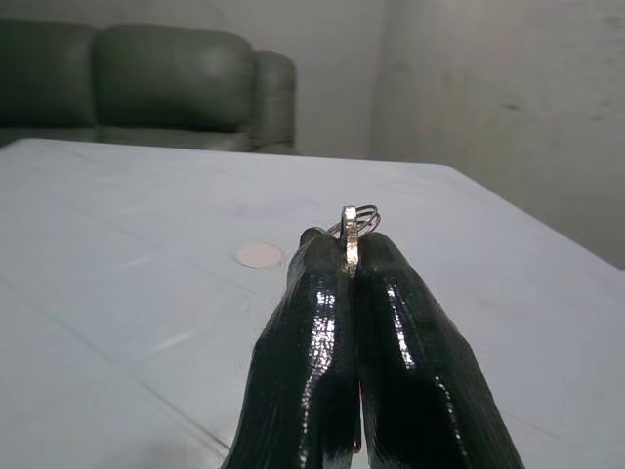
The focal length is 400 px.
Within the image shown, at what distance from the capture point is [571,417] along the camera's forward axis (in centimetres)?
23.8

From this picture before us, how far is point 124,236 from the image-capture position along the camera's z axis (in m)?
0.392

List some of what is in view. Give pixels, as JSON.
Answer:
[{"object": "key ring", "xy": [354, 222]}]

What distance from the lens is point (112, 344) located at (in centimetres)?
25.6

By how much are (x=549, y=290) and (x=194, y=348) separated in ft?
1.058

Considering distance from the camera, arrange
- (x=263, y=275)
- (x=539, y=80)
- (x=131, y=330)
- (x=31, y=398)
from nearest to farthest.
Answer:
(x=31, y=398) < (x=131, y=330) < (x=263, y=275) < (x=539, y=80)

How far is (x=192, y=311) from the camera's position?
29.6 cm

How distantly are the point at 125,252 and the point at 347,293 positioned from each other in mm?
344

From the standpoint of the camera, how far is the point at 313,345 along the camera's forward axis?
60 mm

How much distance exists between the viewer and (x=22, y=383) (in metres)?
0.224

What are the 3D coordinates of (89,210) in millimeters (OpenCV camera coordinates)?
(-246, -22, 444)

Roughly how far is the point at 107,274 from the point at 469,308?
30.2 centimetres

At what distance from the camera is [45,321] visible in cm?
27.0

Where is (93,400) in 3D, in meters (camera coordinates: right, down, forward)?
(-0.118, 0.092, 0.217)

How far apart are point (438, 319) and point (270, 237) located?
1.180 feet

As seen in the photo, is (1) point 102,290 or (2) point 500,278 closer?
(1) point 102,290

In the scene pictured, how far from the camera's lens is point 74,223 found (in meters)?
0.413

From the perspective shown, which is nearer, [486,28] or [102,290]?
[102,290]
